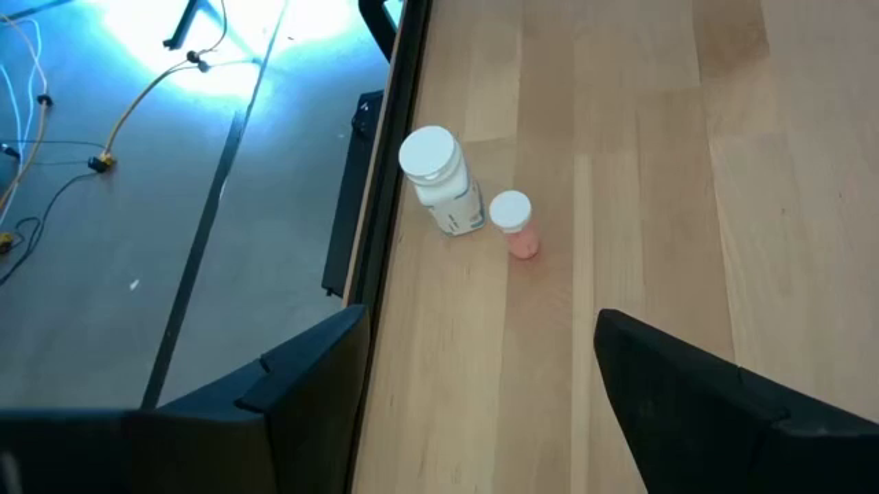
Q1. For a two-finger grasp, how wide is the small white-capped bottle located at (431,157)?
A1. 3.8 cm

